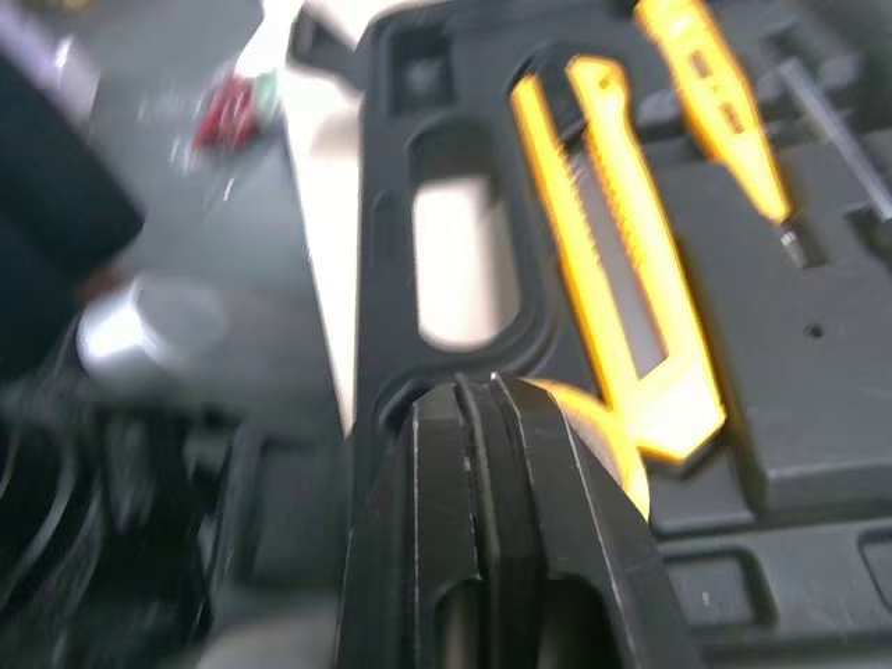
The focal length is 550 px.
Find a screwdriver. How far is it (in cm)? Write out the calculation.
Pixel: (719, 105)
Edge pixels: (700, 144), (759, 115)
Apparent size = sqrt((759 - 700)^2 + (144 - 115)^2) = 66 px
Physical size: about 2.0 cm
Depth = focal length * physical size / apparent size = 550 * 2.0 / 66 = 16.7 cm
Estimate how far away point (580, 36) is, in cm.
18.4
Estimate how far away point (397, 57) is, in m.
0.205
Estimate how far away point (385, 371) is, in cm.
12.5
